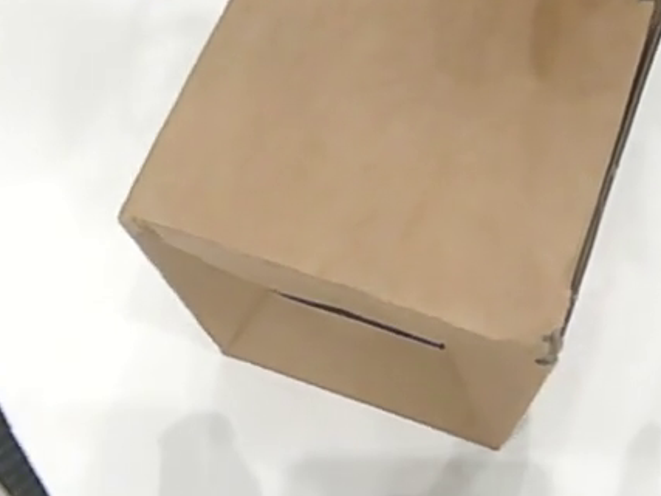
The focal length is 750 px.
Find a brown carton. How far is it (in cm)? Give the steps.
Location: (369, 191)
Edges: (193, 68), (603, 200)
Apparent span = √((603 − 193)² + (200 − 68)²) = 431 px
Actual span ≈ 8.2 cm
Distance from the camera = focal length × actual span / apparent span = 750 × 8.2 / 431 = 14.3 cm
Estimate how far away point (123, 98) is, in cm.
23.5
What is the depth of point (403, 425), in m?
0.199
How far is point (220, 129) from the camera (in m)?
0.139
